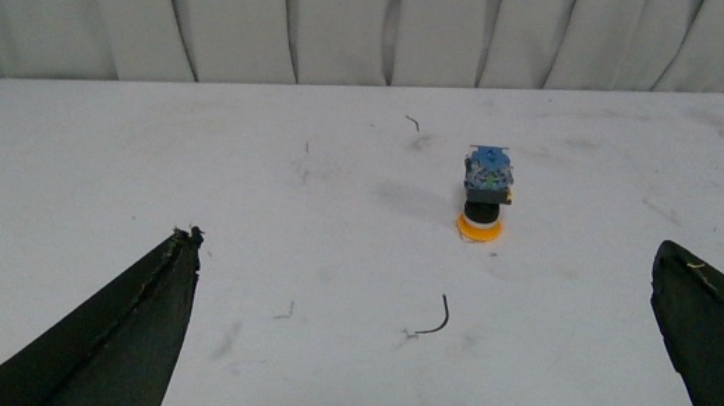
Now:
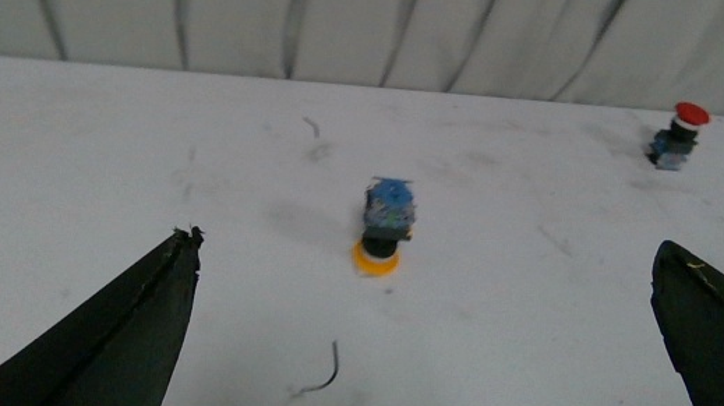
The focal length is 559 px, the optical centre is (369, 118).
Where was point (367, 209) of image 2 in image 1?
[467, 174]
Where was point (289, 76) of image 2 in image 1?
[389, 82]
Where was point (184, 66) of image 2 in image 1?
[296, 80]
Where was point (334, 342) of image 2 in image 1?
[443, 295]
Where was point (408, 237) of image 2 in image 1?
[508, 201]
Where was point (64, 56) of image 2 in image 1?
[197, 78]
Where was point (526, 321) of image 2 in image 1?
[635, 281]
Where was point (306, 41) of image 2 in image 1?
[402, 46]
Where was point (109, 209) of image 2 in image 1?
[240, 192]
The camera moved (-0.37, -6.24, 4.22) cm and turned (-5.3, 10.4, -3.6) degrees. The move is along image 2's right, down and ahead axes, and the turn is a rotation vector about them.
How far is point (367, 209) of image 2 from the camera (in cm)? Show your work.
Match in image 1: (467, 174)
Lens distortion: small
With the camera's turn undone = (467, 174) rotated by (5.3, -10.4, 3.6) degrees = (362, 124)
Parallax in y = 124 - 209 = -85 px
Pixels from centre = 124 - 118 = 6 px
Depth = (focal length * move down - pixels from centre * move ahead) / parallax = (559 * (-6.24) - 6 * 4.22) / (-85) = (-3488.16 - 25.32) / (-85) = -3513.48 / (-85) = 41.3 cm
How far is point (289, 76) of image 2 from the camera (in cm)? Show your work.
Match in image 1: (389, 82)
Lens distortion: small
With the camera's turn undone = (389, 82) rotated by (5.3, -10.4, 3.6) degrees = (291, 27)
Parallax in y = 27 - 76 = -49 px
Pixels from centre = 27 - 118 = -91 px
Depth = (focal length * move down - pixels from centre * move ahead) / parallax = (559 * (-6.24) - (-91) * 4.22) / (-49) = (-3488.16 - (-384.02)) / (-49) = -3104.14 / (-49) = 63.3 cm
